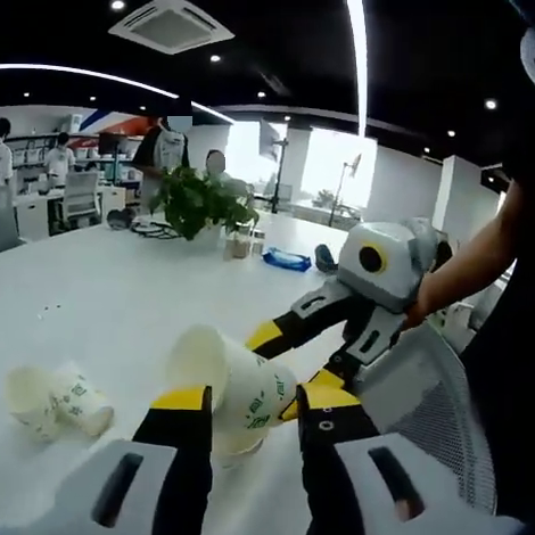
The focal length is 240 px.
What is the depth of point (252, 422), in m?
0.130
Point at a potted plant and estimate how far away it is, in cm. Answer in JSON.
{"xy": [197, 202], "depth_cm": 74.6}
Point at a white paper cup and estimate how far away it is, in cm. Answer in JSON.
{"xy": [253, 387], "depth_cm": 12.7}
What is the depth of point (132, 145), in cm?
463.1
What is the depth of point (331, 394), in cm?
8.8
